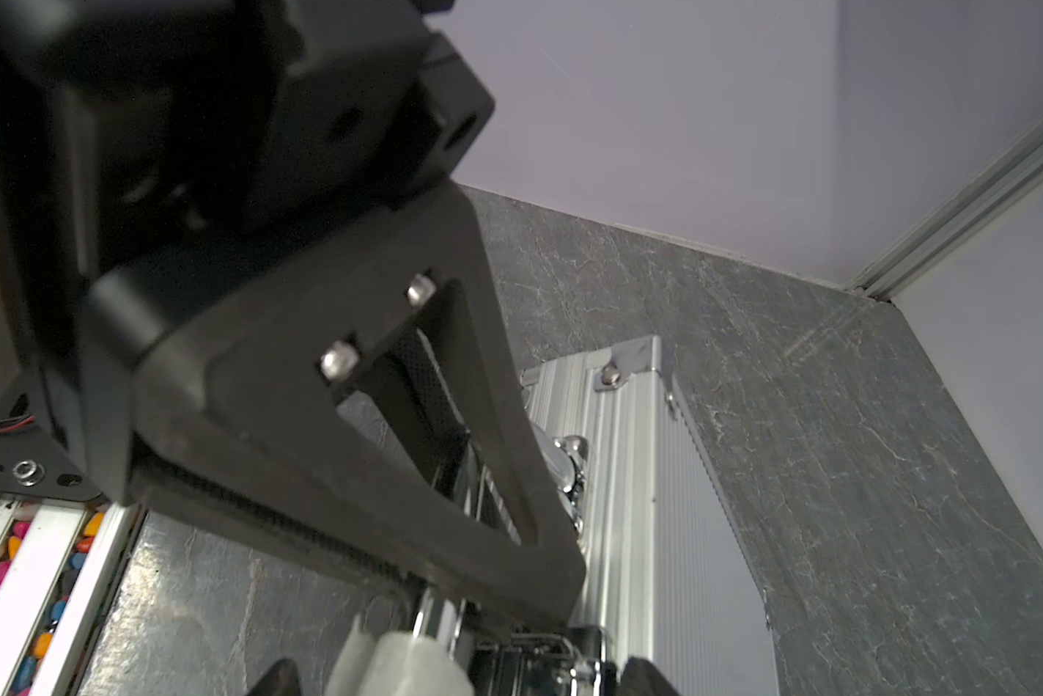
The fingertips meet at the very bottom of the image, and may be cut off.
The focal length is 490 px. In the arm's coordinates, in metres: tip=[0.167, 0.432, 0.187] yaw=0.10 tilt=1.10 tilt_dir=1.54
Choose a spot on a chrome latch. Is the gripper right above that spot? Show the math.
Chrome latch: at (542, 678)
Where the gripper would land: (459, 692)
Error right in the image: about 0.017 m
Error up in the image: about 0.003 m
Image right, in the arm's axes = (cos(yaw), sin(yaw)) = (cos(0.10), sin(0.10)) = (0.995, 0.100)
Image up, in the arm's axes = (-sin(yaw), cos(yaw)) = (-0.100, 0.995)
Move = error right * image right + error up * image up = 0.017 * (0.995, 0.100) + 0.003 * (-0.100, 0.995) = (0.017, 0.005) m
Target = tip + move = (0.167, 0.432) + (0.017, 0.005) = (0.184, 0.437) m
Length of the move = sqrt(0.017^2 + 0.005^2) = 0.018 m
Lined up (within 0.02 m)? 0.018 < 0.02, so yes
